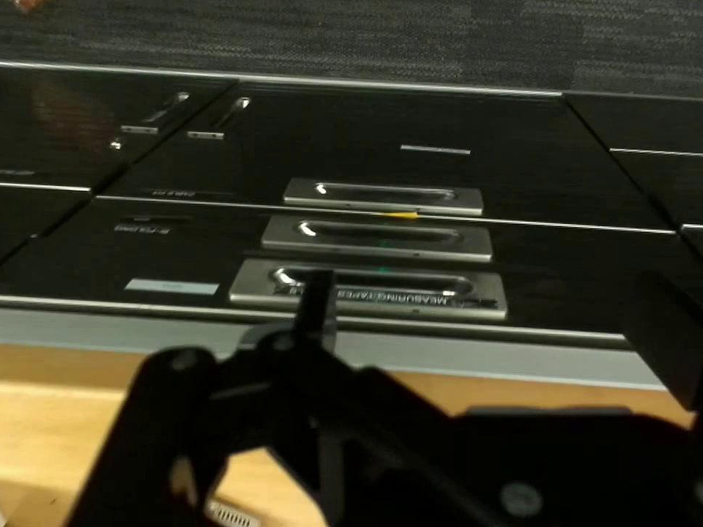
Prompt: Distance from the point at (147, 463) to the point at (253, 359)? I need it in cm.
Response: 4cm

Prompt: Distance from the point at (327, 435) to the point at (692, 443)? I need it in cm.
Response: 6cm

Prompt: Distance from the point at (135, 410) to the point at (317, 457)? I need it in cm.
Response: 4cm

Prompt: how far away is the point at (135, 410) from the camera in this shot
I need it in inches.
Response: 4in

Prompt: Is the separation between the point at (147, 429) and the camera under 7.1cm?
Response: No

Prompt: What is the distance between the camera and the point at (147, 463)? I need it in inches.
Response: 3in

